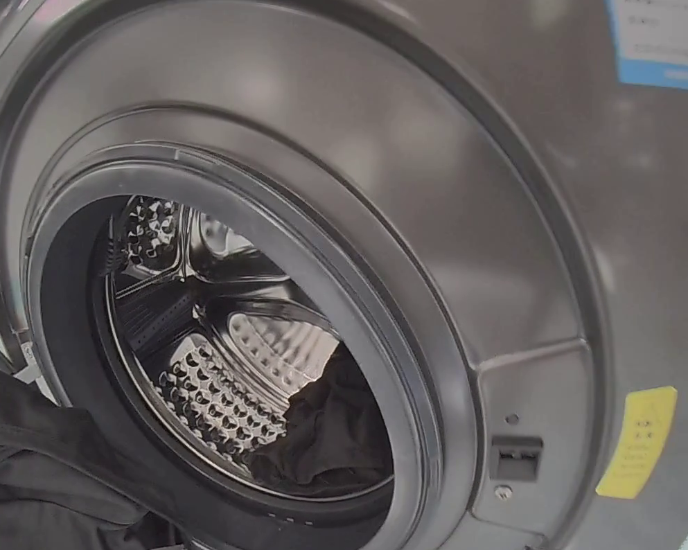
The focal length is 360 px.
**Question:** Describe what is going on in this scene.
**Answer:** A grey front-loading washing machine is open, showing its shiny metal interior with some dark fabric inside. More dark fabric is at the lower left, just outside the opening. A yellow label and part of a blue and white sticker are on the machine's front.

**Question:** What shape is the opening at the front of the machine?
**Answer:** The opening is round.

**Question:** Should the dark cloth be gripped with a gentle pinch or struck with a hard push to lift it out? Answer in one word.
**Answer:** Pinch

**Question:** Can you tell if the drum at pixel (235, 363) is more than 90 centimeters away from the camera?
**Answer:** no

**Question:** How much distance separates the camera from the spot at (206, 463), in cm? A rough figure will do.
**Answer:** 32 centimeters

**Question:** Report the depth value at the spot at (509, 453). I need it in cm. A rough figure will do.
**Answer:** 13 centimeters

